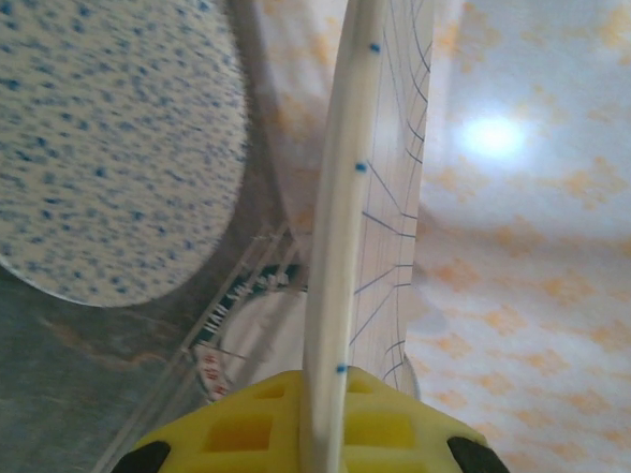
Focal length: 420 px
If I drew a straight line from the point at (x=113, y=463) to the point at (x=89, y=457), how long would it be? (in mm) Leave out the unit.
28
Depth to the point at (x=232, y=323), please. (in mm) Leave out the unit.
397
Let me know the depth of the point at (x=96, y=119). (in mm) Leave out the unit.
257
I want the one farther from the camera, the point at (x=89, y=457) or the point at (x=371, y=56).
point at (x=89, y=457)
Checking: how far is the point at (x=268, y=322) from my camera right now? (in mm) Leave out the unit.
404
How far does the point at (x=479, y=105) lie from the point of view of this shot? (in mm) Leave out the unit.
402
